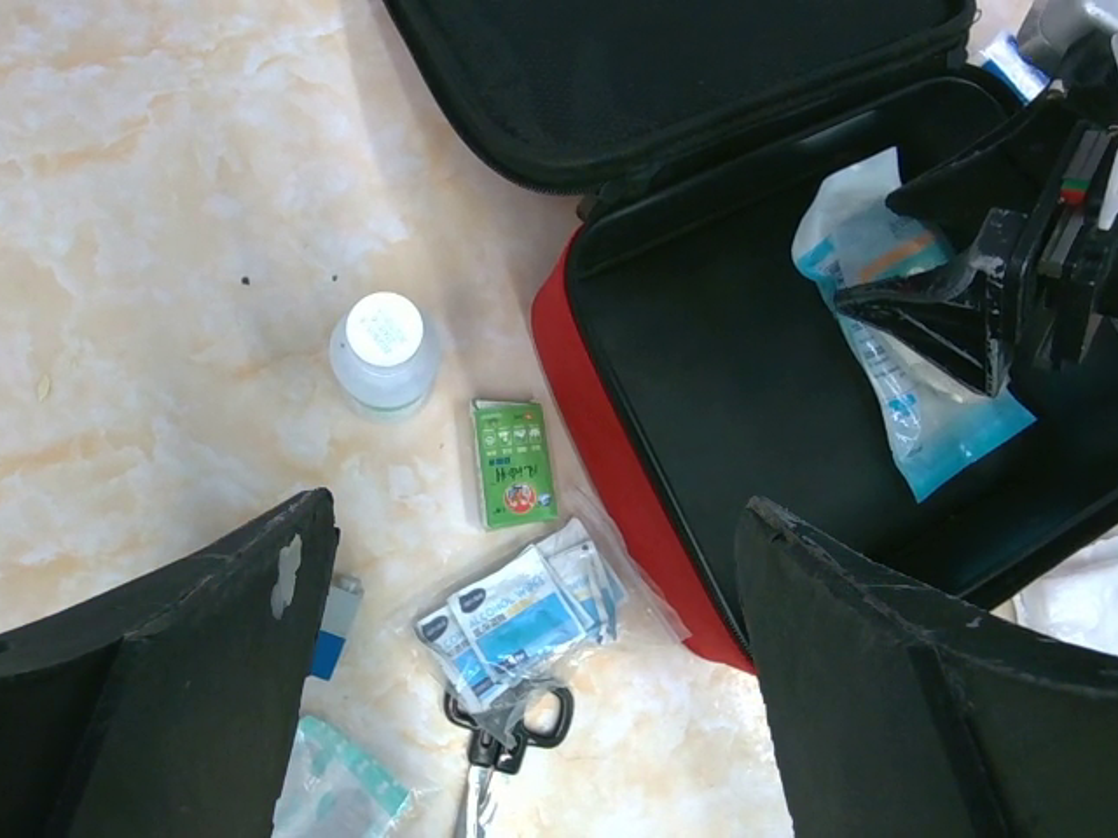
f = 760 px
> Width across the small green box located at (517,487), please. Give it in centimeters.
Approximately 3.4 centimeters.
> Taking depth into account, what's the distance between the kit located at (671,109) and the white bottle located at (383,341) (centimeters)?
Just about 16.2 centimeters.
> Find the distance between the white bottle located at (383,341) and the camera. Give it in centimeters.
28.0 centimeters, roughly.
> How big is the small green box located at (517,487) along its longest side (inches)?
It measures roughly 2.3 inches.
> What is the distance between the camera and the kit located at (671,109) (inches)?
That's 12.7 inches.
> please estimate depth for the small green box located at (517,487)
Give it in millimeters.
About 363 millimeters.
